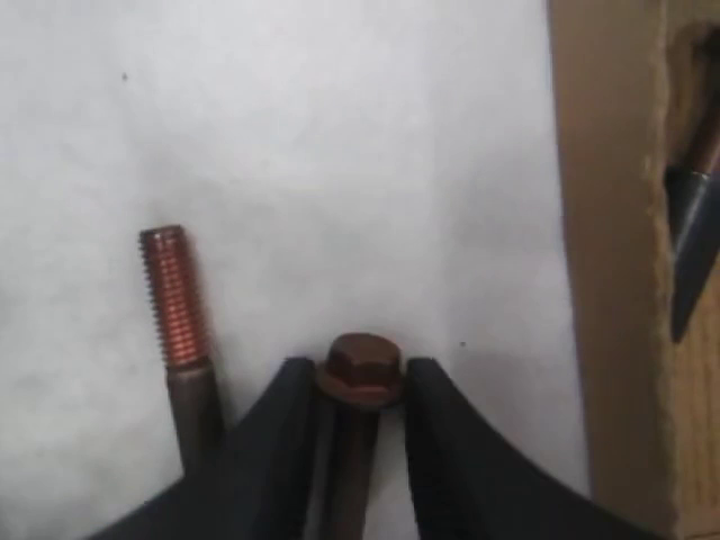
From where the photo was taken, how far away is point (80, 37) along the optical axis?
0.105 metres

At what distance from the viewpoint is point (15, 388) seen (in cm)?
11.3

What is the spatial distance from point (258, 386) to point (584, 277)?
7.4 centimetres

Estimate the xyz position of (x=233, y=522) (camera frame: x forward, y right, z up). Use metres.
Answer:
(0.062, -0.014, -0.031)

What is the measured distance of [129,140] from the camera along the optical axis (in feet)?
0.359

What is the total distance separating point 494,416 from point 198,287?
7.4cm

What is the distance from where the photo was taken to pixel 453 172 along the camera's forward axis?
0.121 m

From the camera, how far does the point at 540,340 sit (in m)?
0.130

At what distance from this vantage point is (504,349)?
0.129 metres

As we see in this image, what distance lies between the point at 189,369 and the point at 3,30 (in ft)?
0.238

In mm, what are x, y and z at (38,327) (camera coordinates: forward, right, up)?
(112, -65, -17)

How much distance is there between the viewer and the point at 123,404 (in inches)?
4.60

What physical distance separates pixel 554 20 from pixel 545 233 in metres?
0.045

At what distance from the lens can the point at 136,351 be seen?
116 mm

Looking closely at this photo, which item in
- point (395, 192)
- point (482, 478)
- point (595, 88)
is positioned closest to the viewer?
point (482, 478)

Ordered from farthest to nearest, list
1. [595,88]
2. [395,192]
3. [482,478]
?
[395,192]
[595,88]
[482,478]

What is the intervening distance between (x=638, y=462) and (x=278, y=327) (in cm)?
7.6

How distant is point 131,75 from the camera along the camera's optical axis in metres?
0.108

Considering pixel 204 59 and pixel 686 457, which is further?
pixel 686 457

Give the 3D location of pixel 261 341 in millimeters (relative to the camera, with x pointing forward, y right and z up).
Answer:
(119, -22, -21)

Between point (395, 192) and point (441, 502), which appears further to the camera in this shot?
point (395, 192)

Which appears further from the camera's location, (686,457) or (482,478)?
(686,457)
